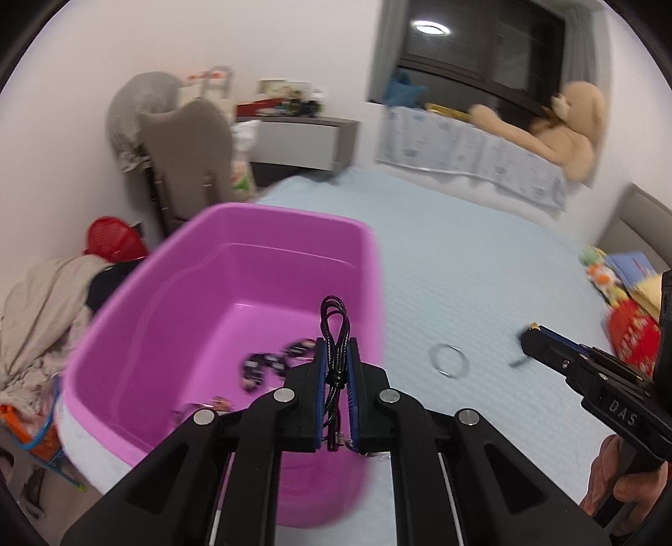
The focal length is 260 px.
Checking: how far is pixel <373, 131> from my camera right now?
about 1172mm

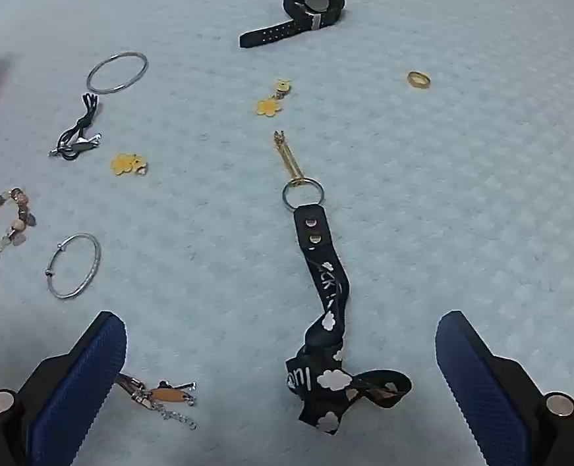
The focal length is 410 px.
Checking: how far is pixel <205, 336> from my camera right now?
about 237mm

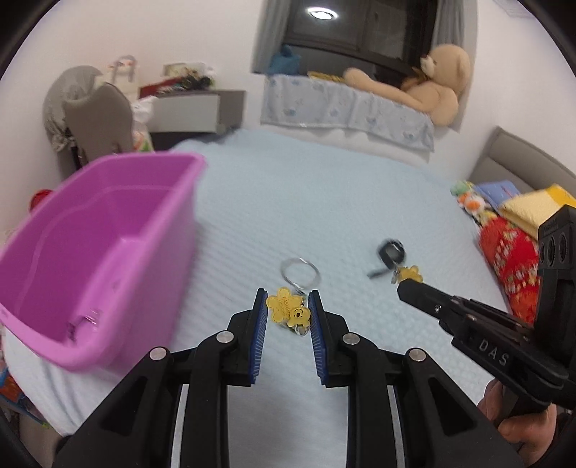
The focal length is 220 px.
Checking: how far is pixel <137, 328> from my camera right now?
about 153mm

